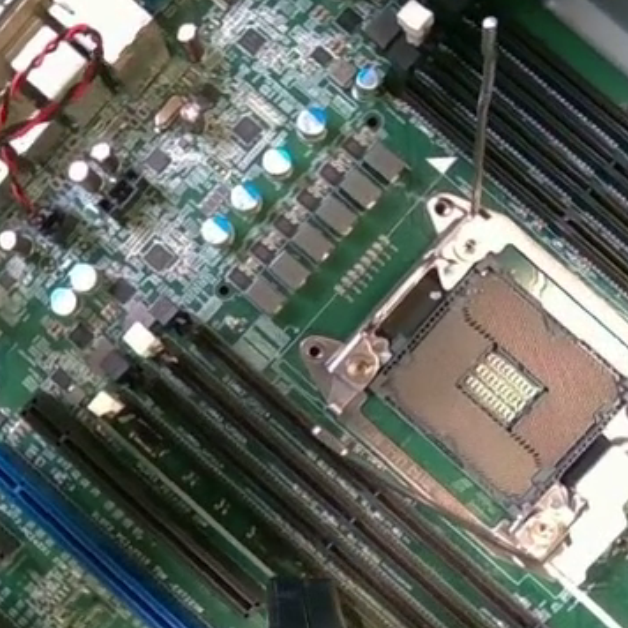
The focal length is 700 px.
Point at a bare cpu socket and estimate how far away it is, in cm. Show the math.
Location: (503, 378)
Edge pixels: (419, 489), (597, 291)
Apparent span = √((597 - 419)² + (489 - 291)²) = 266 px
True span ≈ 7.8 cm
Depth = focal length · true span / apparent span = 700 · 7.8 / 266 = 20.5 cm
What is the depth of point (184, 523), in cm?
20.4
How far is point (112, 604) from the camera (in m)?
0.212
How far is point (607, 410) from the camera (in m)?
0.200
